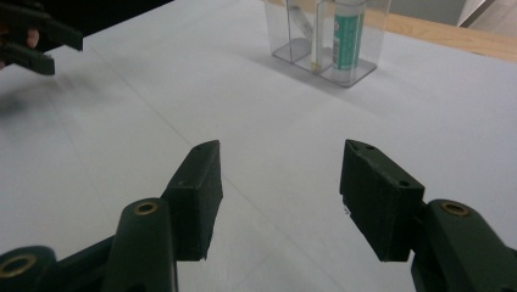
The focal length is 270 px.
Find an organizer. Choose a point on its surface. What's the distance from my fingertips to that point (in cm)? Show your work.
Where the fingertips would meet: at (278, 161), depth ≈ 11.2 cm
Organizer: at (326, 32), depth ≈ 26.2 cm
Ahead = object depth - fingertip depth = 26.2 - 11.2 = 15.0 cm
Right of the fingertips ≈ 5.9 cm
Down from the fingertips ≈ -11.9 cm
Straight-line distance = sqrt(ahead^2 + right^2 + down^2) = sqrt(15.0^2 + 5.9^2 + (-11.9)^2) = 20.0 cm
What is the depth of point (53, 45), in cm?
48.0
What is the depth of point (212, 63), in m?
0.365
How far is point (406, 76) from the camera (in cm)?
28.5
